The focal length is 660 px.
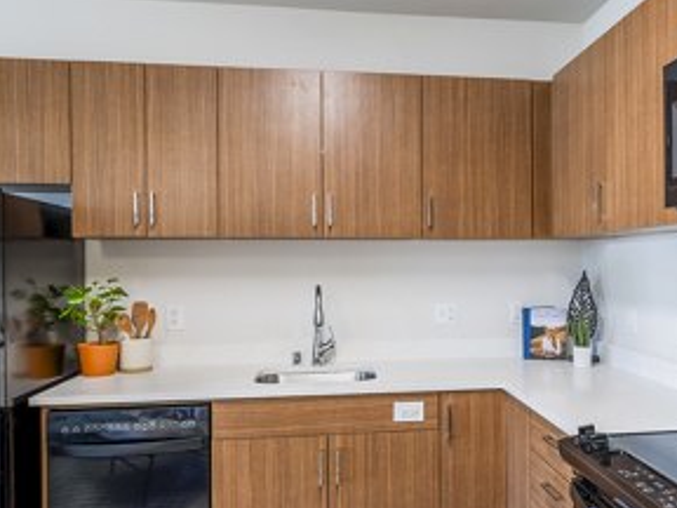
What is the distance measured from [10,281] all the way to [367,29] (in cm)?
187

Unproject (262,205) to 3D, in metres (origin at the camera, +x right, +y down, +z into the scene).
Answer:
(-0.31, -0.20, 2.83)

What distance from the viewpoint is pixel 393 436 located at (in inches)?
100

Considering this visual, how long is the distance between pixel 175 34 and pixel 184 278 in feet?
3.66

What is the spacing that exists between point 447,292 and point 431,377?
60cm

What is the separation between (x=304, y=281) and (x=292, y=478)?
956 millimetres

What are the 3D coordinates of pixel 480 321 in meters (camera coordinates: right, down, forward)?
(0.71, 0.33, 3.17)

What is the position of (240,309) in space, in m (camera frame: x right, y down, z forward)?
(-0.44, 0.26, 3.14)

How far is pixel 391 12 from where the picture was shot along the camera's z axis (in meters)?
3.14

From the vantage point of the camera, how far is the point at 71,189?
281 cm

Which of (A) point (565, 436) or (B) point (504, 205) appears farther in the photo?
(B) point (504, 205)

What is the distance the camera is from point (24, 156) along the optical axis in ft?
9.20

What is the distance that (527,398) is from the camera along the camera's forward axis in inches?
87.4

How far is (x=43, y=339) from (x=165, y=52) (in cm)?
137

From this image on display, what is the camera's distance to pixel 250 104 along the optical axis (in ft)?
9.31

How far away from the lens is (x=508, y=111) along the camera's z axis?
9.41 ft

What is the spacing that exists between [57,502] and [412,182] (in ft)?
6.04

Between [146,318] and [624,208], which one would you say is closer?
[624,208]

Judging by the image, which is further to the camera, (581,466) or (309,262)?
(309,262)

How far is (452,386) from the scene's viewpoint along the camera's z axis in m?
2.55

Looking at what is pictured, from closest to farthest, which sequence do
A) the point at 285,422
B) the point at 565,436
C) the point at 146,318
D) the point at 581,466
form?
the point at 581,466, the point at 565,436, the point at 285,422, the point at 146,318

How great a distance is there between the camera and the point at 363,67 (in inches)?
124

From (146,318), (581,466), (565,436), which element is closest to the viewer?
(581,466)
